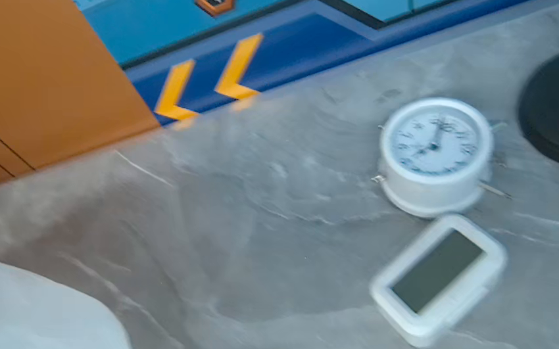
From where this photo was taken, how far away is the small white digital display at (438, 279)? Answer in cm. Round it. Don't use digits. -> Thirty-one centimetres.
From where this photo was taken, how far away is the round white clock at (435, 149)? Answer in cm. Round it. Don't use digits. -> Thirty-five centimetres.
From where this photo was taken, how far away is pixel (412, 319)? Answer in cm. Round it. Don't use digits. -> Thirty centimetres.
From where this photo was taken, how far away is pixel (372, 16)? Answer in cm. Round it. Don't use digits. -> Fifty centimetres.
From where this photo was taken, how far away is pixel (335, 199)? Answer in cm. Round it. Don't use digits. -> Forty-one centimetres.
